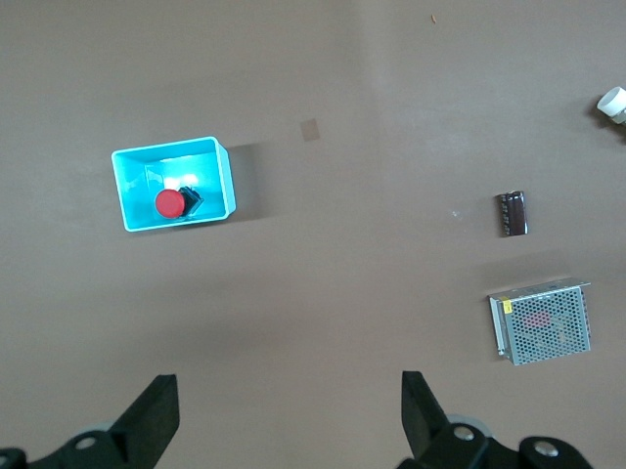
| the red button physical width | 4 cm |
